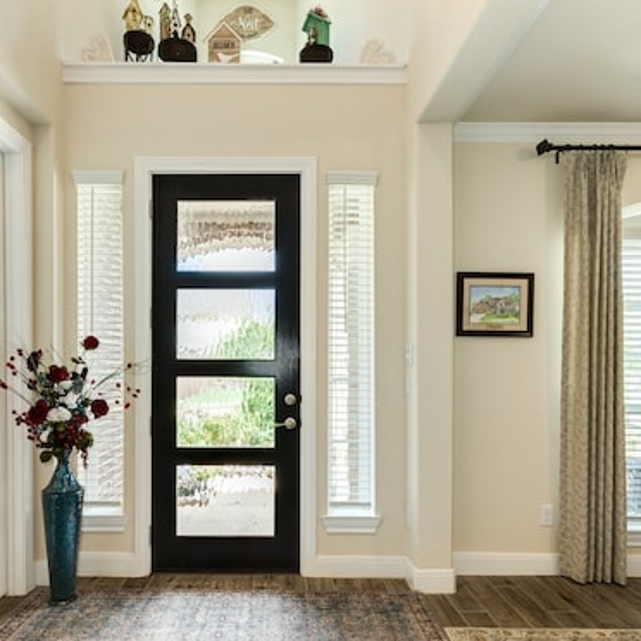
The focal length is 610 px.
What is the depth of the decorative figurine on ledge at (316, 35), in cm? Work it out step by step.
Opposite edges: (317, 6), (316, 63)
Physical span ≈ 34.2 cm
Apparent span = √((317 - 316)² + (63 - 6)²) = 57 px
Distance from the camera = focal length · physical span / apparent span = 610 · 34.2 / 57 = 366.0 cm
